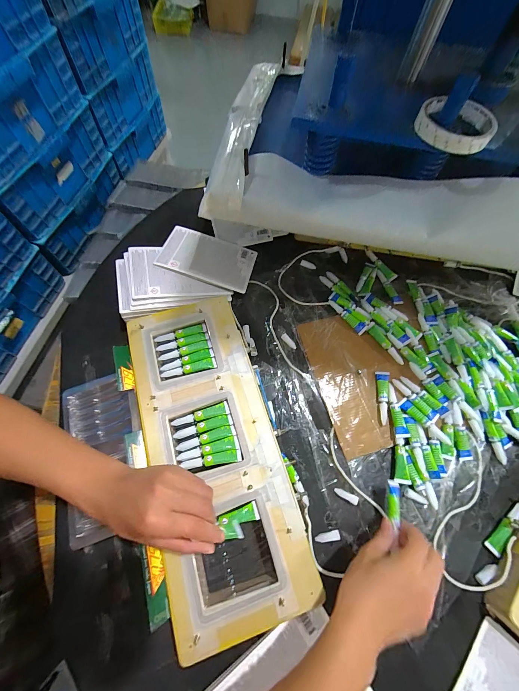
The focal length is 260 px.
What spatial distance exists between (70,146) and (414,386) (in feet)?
3.051

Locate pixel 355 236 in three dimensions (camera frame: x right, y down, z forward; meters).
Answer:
(0.136, -0.155, 0.375)

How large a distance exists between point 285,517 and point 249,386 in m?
0.171

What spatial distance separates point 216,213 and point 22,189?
484 mm

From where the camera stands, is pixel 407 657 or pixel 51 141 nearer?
pixel 407 657

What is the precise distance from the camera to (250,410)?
0.377 meters

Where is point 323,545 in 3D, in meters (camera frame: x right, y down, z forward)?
(0.084, 0.266, 0.350)

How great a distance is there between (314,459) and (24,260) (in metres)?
0.739

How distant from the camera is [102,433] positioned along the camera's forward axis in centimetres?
37.8

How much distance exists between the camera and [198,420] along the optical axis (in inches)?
14.66

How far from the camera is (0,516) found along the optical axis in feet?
1.315

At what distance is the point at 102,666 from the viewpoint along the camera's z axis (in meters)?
0.299

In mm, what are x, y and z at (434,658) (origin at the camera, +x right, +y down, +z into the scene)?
(204, 366, 308)

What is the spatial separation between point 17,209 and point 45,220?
0.241 ft

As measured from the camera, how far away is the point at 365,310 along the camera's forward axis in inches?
18.59

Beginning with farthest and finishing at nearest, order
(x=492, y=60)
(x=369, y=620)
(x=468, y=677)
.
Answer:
(x=492, y=60) > (x=468, y=677) > (x=369, y=620)

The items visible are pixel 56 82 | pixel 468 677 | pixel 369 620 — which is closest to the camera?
pixel 369 620

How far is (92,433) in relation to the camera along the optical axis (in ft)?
1.244

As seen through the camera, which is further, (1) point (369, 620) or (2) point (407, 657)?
(2) point (407, 657)

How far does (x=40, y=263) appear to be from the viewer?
2.072 feet

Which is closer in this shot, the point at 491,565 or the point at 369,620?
the point at 369,620

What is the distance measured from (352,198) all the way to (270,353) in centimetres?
25.6

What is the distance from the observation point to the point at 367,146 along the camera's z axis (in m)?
0.336
